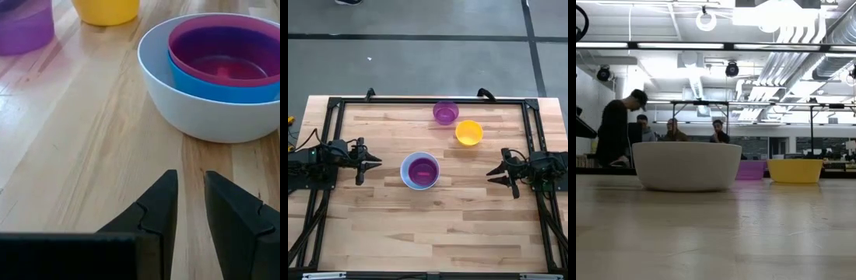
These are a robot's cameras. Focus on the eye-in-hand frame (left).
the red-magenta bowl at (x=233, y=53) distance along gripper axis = 0.205 m.
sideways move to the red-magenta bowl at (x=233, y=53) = 0.061 m right.
